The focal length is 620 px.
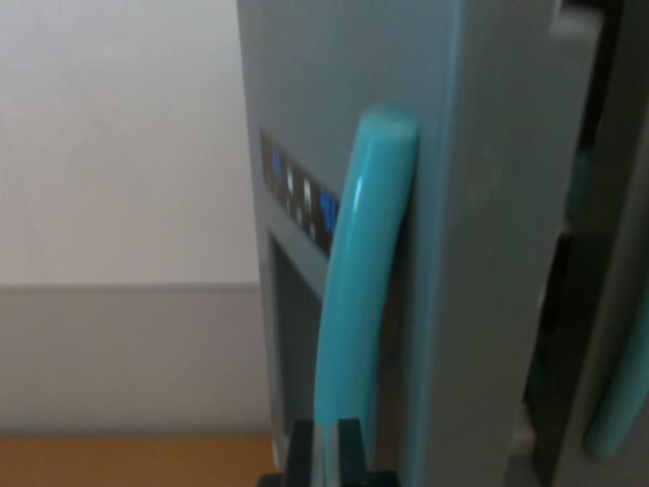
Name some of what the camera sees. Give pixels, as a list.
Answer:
- curved teal handle (360, 284)
- grey fridge door (488, 233)
- pale wall (122, 152)
- grey band (132, 355)

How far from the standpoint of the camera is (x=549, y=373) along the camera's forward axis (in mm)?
394

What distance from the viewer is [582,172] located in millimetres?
341

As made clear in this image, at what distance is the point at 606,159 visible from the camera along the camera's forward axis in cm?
31.9

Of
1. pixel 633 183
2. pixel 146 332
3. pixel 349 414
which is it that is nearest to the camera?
pixel 349 414

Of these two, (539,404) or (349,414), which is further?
(539,404)

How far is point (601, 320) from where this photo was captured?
340 millimetres

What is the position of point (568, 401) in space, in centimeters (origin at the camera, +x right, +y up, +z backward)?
(14.4, -9.1, -37.6)

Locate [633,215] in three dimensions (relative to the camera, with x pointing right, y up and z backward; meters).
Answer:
(0.152, 0.017, -0.312)

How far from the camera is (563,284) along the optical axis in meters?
0.368

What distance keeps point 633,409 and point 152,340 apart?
41.4 cm

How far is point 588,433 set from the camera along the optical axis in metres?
0.376

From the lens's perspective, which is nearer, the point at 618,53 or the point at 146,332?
the point at 618,53

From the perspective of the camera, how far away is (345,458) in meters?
0.127

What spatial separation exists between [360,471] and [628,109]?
25.1 cm

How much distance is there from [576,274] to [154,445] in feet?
1.502

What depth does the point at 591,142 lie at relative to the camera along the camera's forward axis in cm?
33.1

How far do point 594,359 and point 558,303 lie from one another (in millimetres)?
38
